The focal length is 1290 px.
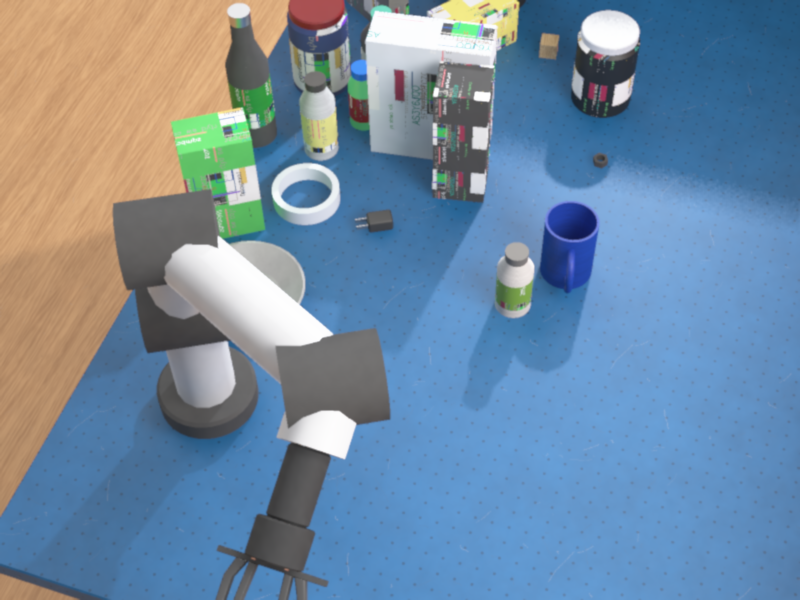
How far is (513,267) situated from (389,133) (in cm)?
33.2

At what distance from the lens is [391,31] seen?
1716 mm

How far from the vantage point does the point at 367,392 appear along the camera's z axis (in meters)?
1.25

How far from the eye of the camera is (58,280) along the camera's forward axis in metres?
2.74

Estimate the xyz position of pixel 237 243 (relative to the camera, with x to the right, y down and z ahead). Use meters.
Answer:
(-0.220, -0.076, 1.742)

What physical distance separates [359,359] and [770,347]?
652 mm

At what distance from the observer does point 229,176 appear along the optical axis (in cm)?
168.7

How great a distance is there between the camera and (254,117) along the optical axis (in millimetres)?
1833

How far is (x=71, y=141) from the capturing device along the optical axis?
9.796ft

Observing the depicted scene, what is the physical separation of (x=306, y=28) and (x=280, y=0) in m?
1.50

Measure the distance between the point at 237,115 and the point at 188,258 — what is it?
0.41 meters

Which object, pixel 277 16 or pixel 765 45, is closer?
pixel 765 45

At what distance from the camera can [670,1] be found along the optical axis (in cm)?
206.2

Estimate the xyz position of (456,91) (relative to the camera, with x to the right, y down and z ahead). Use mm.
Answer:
(73, -269, 1663)

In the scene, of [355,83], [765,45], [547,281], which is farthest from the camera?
[765,45]

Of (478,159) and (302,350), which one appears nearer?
(302,350)

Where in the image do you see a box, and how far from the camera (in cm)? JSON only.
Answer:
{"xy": [414, 75], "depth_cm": 173.8}

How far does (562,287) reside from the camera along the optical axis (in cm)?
171.4
